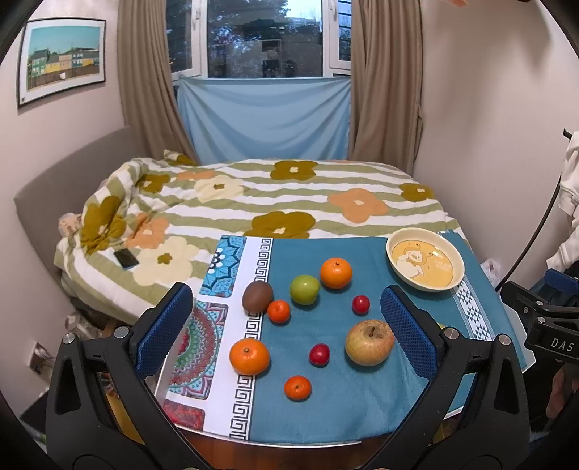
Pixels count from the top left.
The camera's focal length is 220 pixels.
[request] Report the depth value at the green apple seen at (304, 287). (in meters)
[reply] 0.353 m.
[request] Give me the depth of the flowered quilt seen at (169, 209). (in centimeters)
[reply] 98.7 cm.
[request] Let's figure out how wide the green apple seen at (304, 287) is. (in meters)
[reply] 0.047 m.
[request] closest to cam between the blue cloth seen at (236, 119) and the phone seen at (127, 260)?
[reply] The phone.
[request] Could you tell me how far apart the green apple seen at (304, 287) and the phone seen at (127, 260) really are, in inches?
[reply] 28.8 in.
